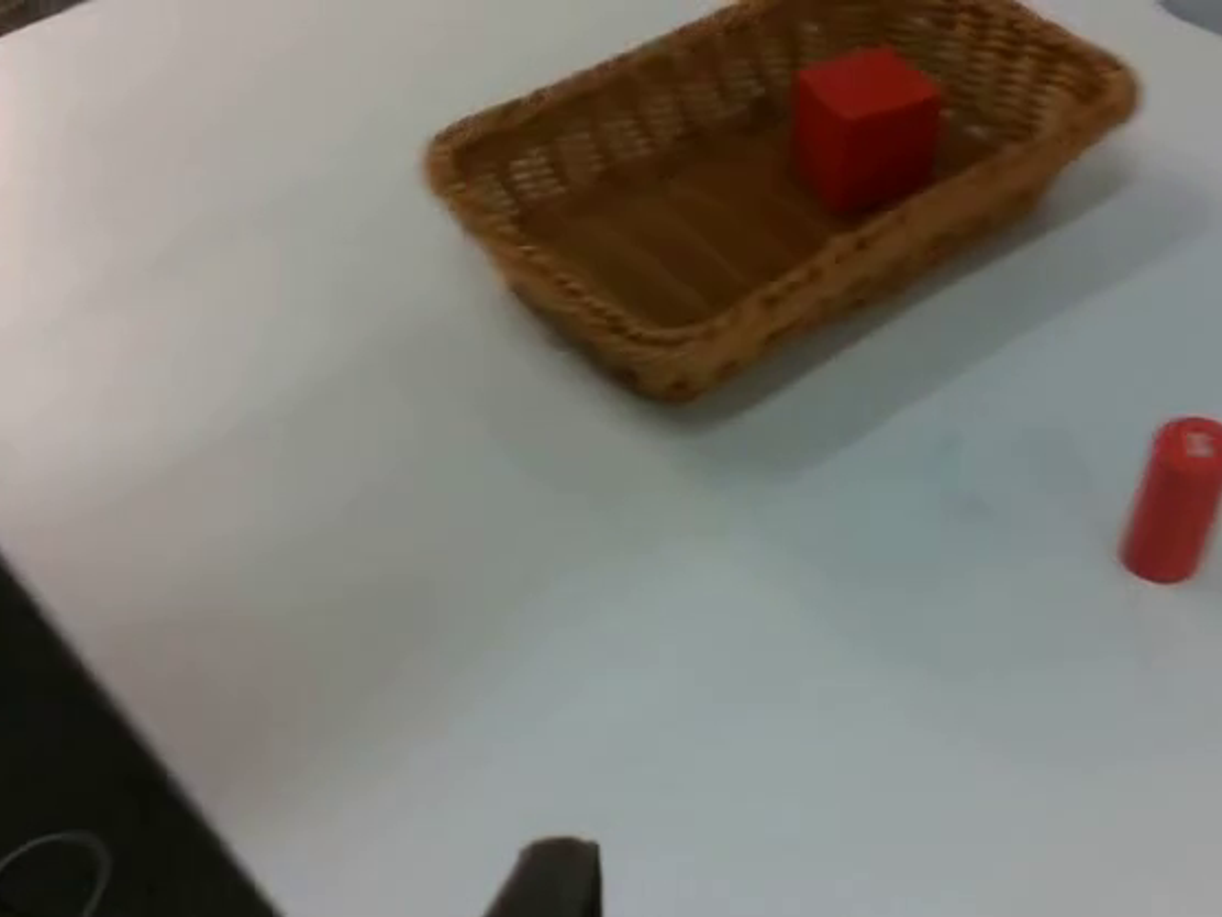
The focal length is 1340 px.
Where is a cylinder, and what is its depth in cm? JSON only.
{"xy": [1181, 498], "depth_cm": 46.2}
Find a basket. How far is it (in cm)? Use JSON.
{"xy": [618, 330], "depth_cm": 52.4}
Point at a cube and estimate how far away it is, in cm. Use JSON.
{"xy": [862, 130], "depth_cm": 60.3}
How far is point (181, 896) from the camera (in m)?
1.275
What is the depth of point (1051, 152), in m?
0.591
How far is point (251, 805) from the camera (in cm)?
45.3
